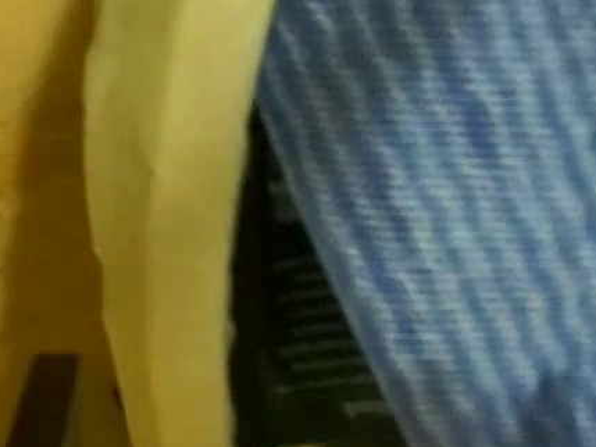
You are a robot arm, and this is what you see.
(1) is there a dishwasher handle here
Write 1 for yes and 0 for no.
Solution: 0
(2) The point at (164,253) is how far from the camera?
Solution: 18.0 centimeters.
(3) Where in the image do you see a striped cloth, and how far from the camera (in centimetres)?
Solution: (595,124), 19.1 centimeters
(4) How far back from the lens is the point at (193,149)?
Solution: 17.1 centimeters.
